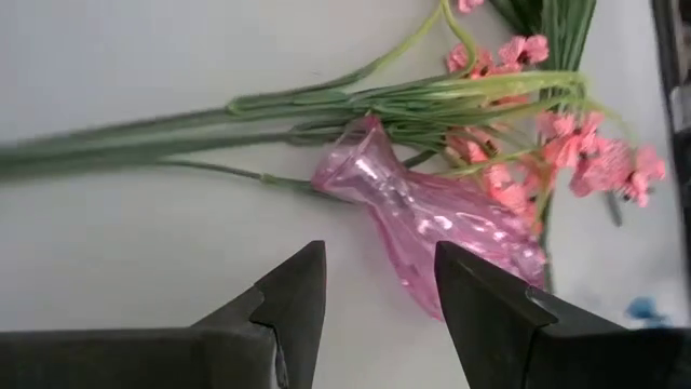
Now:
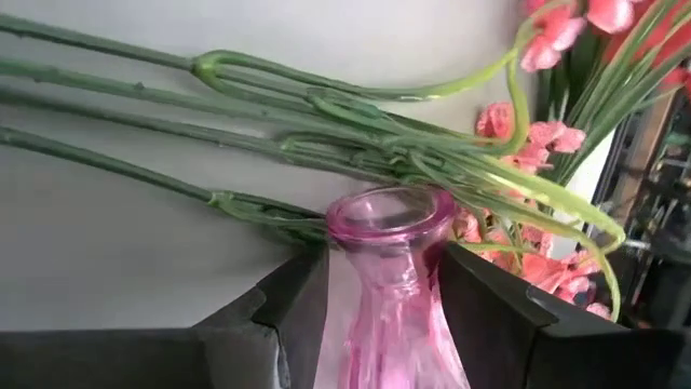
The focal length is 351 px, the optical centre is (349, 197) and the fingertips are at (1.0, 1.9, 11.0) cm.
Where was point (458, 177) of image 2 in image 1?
[433, 109]
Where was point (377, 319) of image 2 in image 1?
[387, 219]
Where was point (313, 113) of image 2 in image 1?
[304, 110]
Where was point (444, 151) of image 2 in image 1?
[396, 93]
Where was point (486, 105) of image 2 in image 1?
[448, 52]
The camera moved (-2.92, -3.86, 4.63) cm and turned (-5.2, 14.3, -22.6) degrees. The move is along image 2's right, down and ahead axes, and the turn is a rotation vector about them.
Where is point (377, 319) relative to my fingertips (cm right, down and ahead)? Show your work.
Match in image 1: (387, 219)
Lens distortion: small
With the camera's turn undone = (387, 219) rotated by (5.2, -14.3, 22.6) degrees = (296, 184)
Parallax in y = 184 - 319 = -135 px
Pixels from centre = 184 - 197 = -13 px
Depth = (focal length * move down - pixels from centre * move ahead) / parallax = (351 * (-3.86) - (-13) * 4.63) / (-135) = (-1354.86 - (-60.19)) / (-135) = -1294.67 / (-135) = 9.6 cm
Right of the camera = (x - centre x) * depth / focal length = (377 - 349) * 9.6 / 351 = 0.8 cm
Down from the camera = (y - centre y) * depth / focal length = (319 - 197) * 9.6 / 351 = 3.3 cm
Offset = (right, down, depth) - fingertips = (0.8, 3.3, 9.6) - (1.0, 1.9, 11.0) = (-0.2, 1.4, -1.4) cm
Between the fingers? yes
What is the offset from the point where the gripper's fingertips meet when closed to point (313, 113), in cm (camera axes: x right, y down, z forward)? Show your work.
Match in image 1: (304, 110)
Lens distortion: small
With the camera's turn undone = (304, 110) rotated by (5.2, -14.3, 22.6) degrees = (258, 41)
Parallax in y = 41 - 113 = -72 px
Pixels from centre = 41 - 197 = -156 px
Depth = (focal length * move down - pixels from centre * move ahead) / parallax = (351 * (-3.86) - (-156) * 4.63) / (-72) = (-1354.86 - (-722.28)) / (-72) = -632.58 / (-72) = 8.8 cm
Right of the camera = (x - centre x) * depth / focal length = (313 - 349) * 8.8 / 351 = -0.9 cm
Down from the camera = (y - centre y) * depth / focal length = (113 - 197) * 8.8 / 351 = -2.1 cm
Offset = (right, down, depth) - fingertips = (-0.9, -2.1, 8.8) - (1.0, 1.9, 11.0) = (-1.9, -4.0, -2.2) cm
Between the fingers? no
